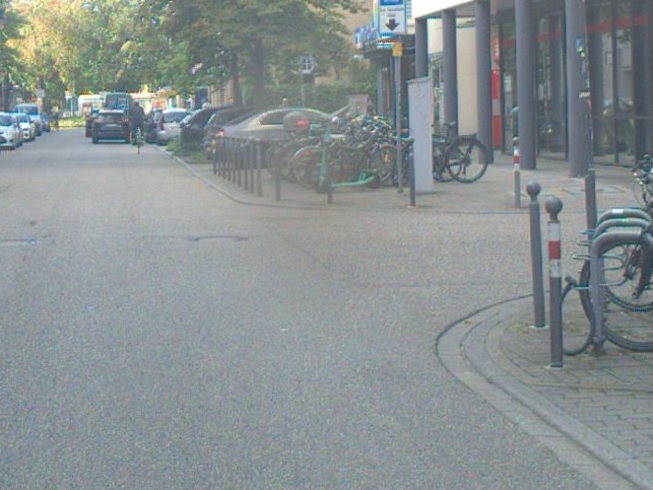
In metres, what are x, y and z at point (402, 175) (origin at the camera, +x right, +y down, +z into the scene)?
(1.20, -1.06, 25.67)

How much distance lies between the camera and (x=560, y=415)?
8331 millimetres

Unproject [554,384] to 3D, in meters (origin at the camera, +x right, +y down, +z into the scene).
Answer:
(1.23, 0.72, 9.07)

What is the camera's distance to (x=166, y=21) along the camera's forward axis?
4773 centimetres

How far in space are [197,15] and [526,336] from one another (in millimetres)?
35916

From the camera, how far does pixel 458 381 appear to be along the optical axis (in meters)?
9.38

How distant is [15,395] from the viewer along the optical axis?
861 centimetres

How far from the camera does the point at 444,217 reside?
2162cm

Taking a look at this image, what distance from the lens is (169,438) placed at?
7.56m

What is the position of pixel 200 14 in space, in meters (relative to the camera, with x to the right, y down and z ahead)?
(-3.83, -6.68, 48.18)

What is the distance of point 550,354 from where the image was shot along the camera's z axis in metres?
9.96

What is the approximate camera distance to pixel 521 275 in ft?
46.6

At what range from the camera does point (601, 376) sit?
929cm
